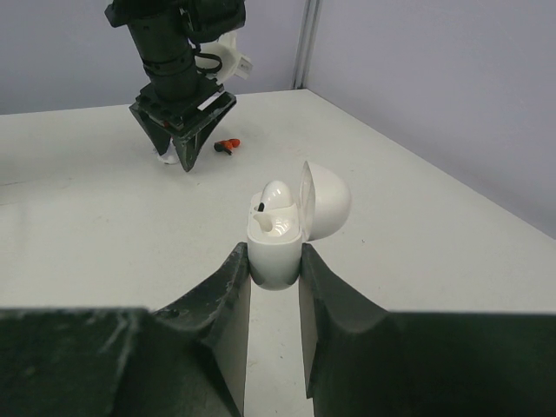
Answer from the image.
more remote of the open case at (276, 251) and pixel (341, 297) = the open case at (276, 251)
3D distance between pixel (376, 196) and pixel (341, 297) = 453mm
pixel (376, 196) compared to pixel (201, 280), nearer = pixel (201, 280)
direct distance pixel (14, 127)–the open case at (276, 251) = 582mm
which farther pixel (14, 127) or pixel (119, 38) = pixel (119, 38)
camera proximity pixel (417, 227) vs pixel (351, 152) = pixel (417, 227)
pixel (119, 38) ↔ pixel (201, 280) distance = 539mm
